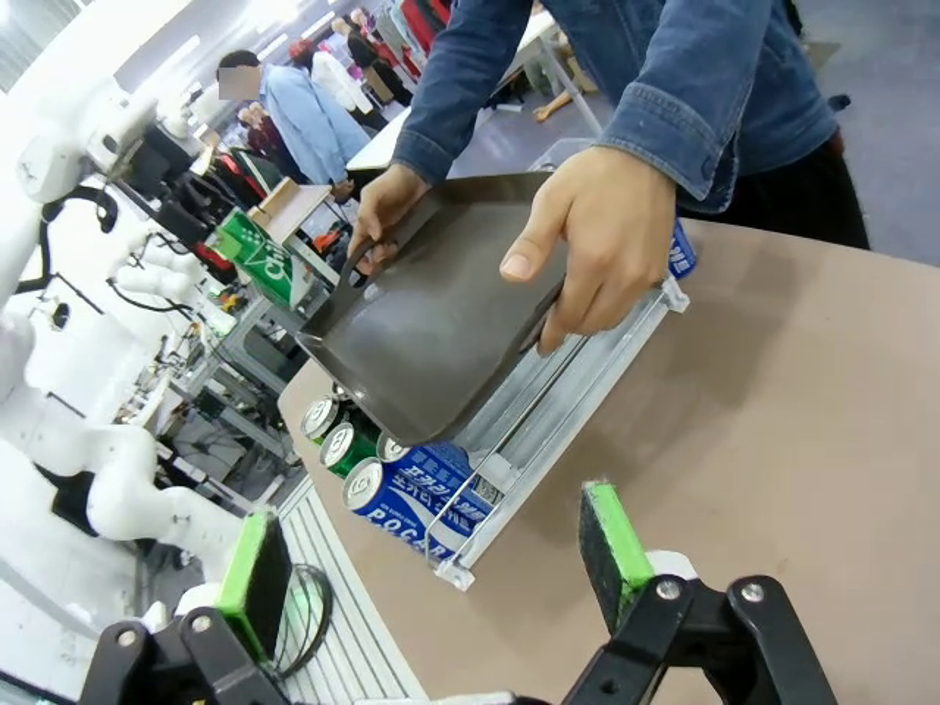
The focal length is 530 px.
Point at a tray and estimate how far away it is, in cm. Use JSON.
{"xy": [426, 338], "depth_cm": 50.1}
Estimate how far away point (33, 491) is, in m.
2.585
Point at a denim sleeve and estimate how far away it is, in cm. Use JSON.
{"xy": [677, 116], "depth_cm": 31.0}
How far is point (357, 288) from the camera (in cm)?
67.2
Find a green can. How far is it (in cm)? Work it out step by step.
Pixel: (344, 448)
Opposite edges: (327, 468), (361, 435)
Span in the image = √((361 - 327)² + (468 - 435)²) = 47 px
Actual span ≈ 4.7 cm
Distance from the camera = focal length · actual span / span in the image = 530 · 4.7 / 47 = 53.0 cm
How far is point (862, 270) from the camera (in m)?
0.408
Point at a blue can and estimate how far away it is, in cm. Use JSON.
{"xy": [370, 495], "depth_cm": 43.7}
